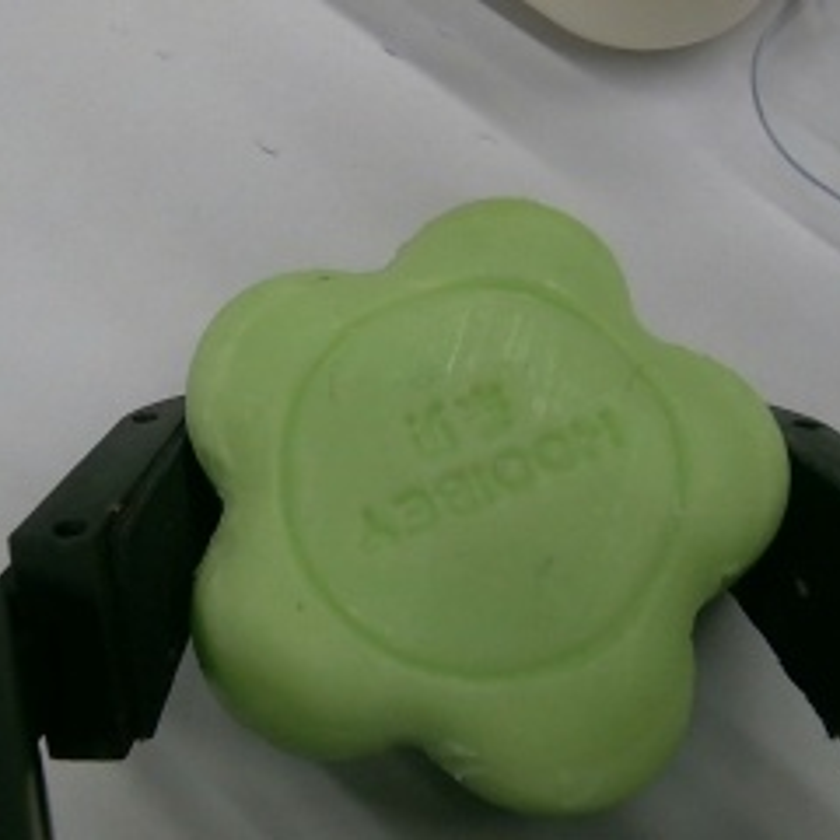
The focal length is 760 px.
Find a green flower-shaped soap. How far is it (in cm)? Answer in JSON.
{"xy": [498, 470], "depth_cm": 7.2}
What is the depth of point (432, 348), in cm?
7.5
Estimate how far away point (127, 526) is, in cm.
6.6
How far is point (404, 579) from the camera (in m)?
0.070
